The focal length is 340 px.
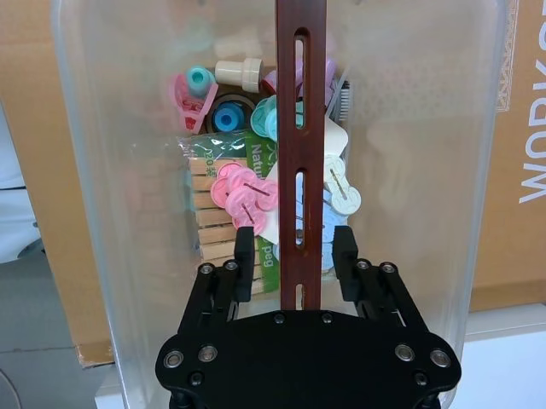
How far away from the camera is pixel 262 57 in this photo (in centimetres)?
29.1

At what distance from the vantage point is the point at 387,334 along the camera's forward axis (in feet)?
0.374

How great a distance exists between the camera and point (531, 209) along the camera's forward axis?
1.155 ft

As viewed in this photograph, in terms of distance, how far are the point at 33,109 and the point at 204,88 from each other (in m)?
0.158

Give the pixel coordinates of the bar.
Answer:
(300, 127)

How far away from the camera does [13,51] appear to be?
0.273 m

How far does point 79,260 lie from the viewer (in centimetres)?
32.4

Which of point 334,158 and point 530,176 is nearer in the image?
point 334,158

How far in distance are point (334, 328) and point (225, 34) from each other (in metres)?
0.259

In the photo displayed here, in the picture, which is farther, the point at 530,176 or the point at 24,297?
the point at 24,297

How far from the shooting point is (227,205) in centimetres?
25.6

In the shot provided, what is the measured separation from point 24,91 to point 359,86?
28.8cm

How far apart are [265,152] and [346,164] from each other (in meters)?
0.084

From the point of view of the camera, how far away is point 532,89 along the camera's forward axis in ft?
1.039

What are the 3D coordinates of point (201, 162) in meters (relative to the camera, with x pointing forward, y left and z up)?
(0.268, 0.055, 0.034)

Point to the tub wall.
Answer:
[112, 212]

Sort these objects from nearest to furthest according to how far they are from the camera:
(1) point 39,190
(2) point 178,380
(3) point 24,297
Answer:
(2) point 178,380, (1) point 39,190, (3) point 24,297

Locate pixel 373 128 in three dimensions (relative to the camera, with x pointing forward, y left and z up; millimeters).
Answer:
(304, -93, 70)

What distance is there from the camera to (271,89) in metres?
0.278
